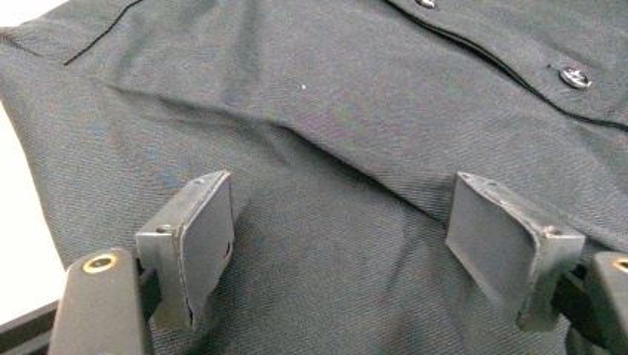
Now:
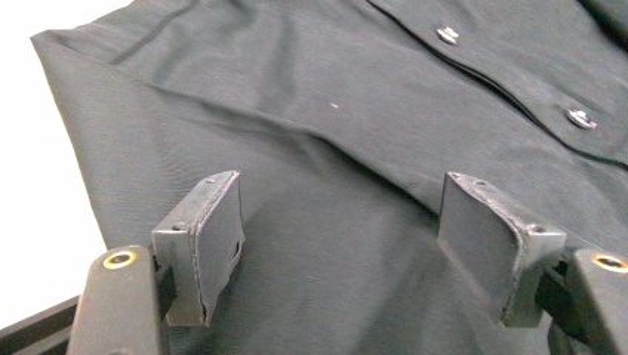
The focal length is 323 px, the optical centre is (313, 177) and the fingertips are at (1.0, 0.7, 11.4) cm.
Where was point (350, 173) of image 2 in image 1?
[318, 161]
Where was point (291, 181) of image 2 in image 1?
[263, 174]
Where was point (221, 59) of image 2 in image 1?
[183, 48]
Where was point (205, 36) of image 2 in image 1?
[165, 23]
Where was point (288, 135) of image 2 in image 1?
[252, 126]
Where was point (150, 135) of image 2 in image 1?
[110, 136]
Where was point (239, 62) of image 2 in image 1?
[201, 49]
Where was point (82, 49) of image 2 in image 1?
[32, 48]
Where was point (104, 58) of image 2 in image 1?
[58, 57]
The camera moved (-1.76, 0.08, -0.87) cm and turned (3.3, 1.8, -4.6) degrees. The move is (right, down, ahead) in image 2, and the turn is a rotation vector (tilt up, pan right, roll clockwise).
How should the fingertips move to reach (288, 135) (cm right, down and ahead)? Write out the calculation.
Match in image 1: (252, 126)
Lens distortion: small
Corrected for the turn = (252, 126) rotated by (-3.3, -1.8, 4.6) degrees = (246, 140)
Parallax in x = 246 - 288 = -42 px
Pixels from centre = 246 - 313 = -67 px
Depth = (focal length · move right - pixels from centre · move ahead) / parallax = (323 · (-1.76) - (-67) · (-0.87)) / (-42) = (-568.48 - 58.29) / (-42) = -626.77 / (-42) = 14.9 cm
Right of the camera = (x - centre x) · depth / focal length = (288 - 313) · 14.9 / 323 = -1.2 cm
Down from the camera = (y - centre y) · depth / focal length = (135 - 177) · 14.9 / 323 = -1.9 cm
From the fingertips = (right, down, depth) - fingertips = (-1.2, -1.9, 14.9) - (1.0, 0.7, 11.4) = (-2.2, -2.6, 3.5) cm
Would closing now pinch that exact spot? no
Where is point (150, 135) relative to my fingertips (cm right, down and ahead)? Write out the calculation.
Match in image 1: (110, 136)
Lens distortion: small
Corrected for the turn = (110, 136) rotated by (-3.3, -1.8, 4.6) degrees = (100, 137)
Parallax in x = 100 - 150 = -50 px
Pixels from centre = 100 - 313 = -213 px
Depth = (focal length · move right - pixels from centre · move ahead) / parallax = (323 · (-1.76) - (-213) · (-0.87)) / (-50) = (-568.48 - 185.31) / (-50) = -753.79 / (-50) = 15.1 cm
Right of the camera = (x - centre x) · depth / focal length = (150 - 313) · 15.1 / 323 = -7.6 cm
Down from the camera = (y - centre y) · depth / focal length = (135 - 177) · 15.1 / 323 = -2.0 cm
From the fingertips = (right, down, depth) - fingertips = (-7.6, -2.0, 15.1) - (1.0, 0.7, 11.4) = (-8.6, -2.7, 3.7) cm
Would closing now pinch that exact spot? no
